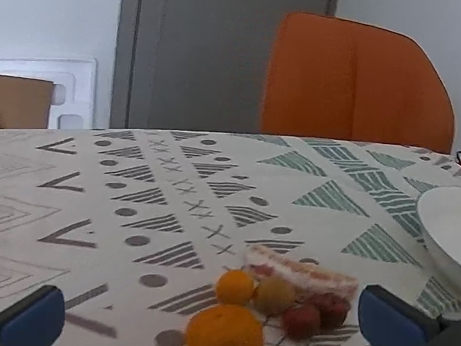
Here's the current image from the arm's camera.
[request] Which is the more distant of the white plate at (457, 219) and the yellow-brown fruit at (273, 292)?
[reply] white plate
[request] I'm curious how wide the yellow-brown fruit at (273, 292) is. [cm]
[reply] 2.6
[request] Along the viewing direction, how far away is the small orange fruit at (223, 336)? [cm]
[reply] 22.5
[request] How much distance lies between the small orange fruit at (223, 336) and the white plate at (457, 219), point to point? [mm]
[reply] 314
